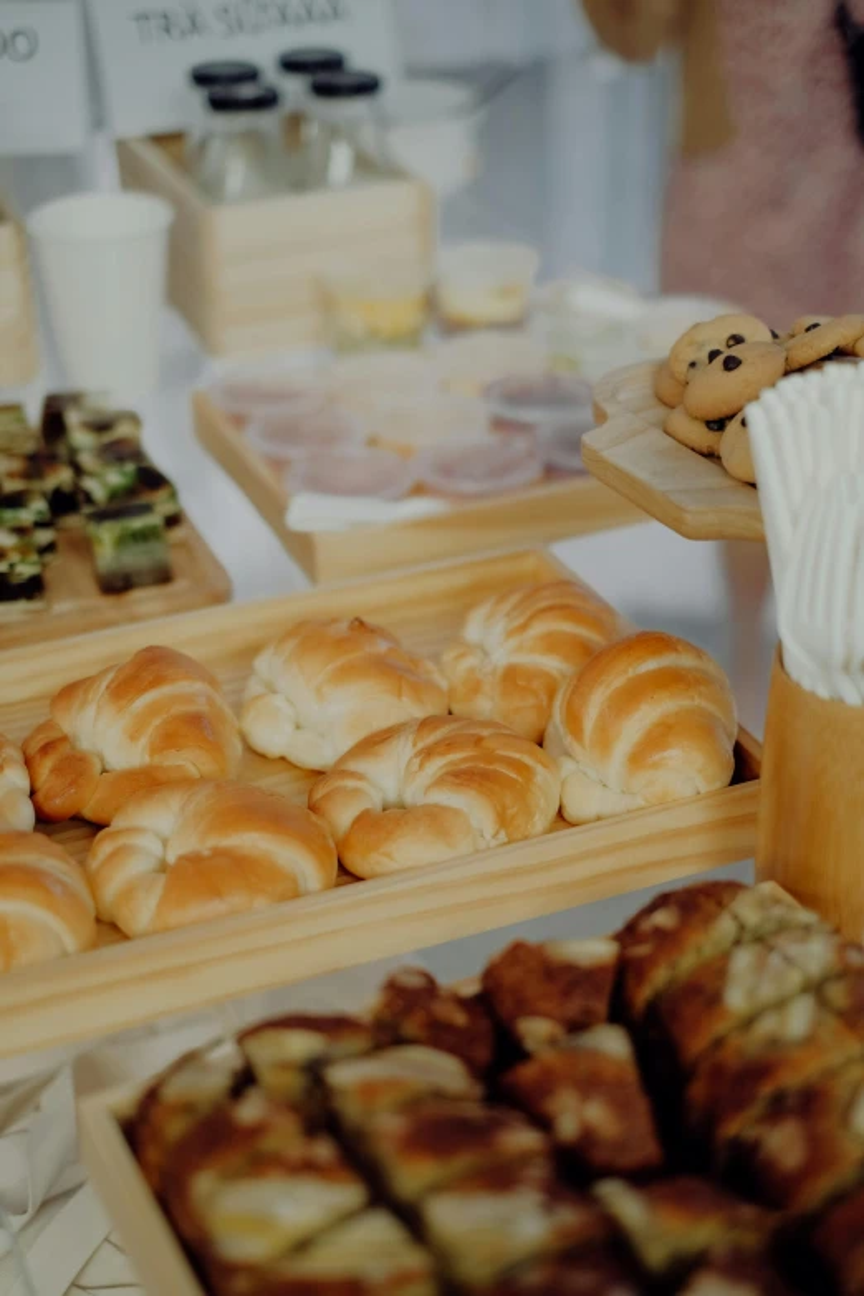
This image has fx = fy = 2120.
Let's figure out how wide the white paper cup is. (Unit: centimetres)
approx. 7.3 cm
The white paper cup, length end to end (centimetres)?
approx. 12.6 cm
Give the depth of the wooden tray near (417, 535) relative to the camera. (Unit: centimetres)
approx. 116.5 cm
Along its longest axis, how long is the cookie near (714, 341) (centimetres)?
approx. 4.6 cm
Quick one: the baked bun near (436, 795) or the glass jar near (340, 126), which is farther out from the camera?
the glass jar
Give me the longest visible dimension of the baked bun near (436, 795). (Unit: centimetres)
approx. 11.0 cm
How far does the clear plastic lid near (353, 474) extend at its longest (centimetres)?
approx. 7.3 cm
